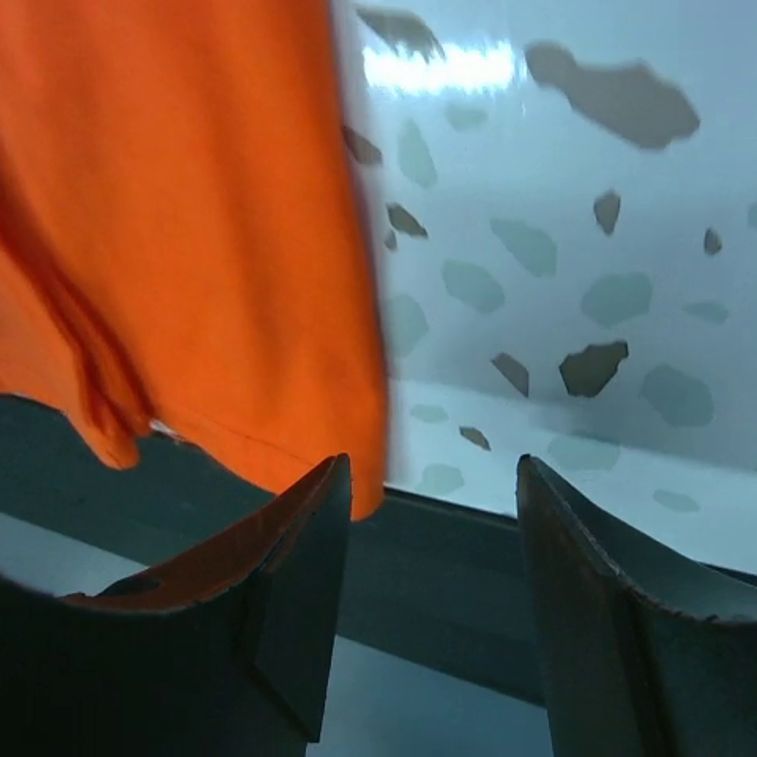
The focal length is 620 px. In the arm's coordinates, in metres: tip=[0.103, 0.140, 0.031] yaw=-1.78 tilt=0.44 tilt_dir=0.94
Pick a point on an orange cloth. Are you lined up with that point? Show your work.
Orange cloth: pixel (144, 251)
Where the gripper would land: (469, 400)
Offset right in the picture ≈ -0.091 m
Offset up in the picture ≈ 0.031 m
Picture right, in the arm's axes = (cos(yaw), sin(yaw)) = (cos(-1.78), sin(-1.78)) = (-0.208, -0.978)
Picture up, in the arm's axes = (-sin(yaw), cos(yaw)) = (0.978, -0.208)
Move = offset right · picture right + offset up · picture up = -0.091 · (-0.208, -0.978) + 0.031 · (0.978, -0.208) = (0.049, 0.083) m
Goal = tip + move = (0.103, 0.140) + (0.049, 0.083) = (0.152, 0.223) m
Length of the move = √(0.049² + 0.083²) = 0.096 m
Lined up (within 0.02 m)? 0.096 ≥ 0.02, so no
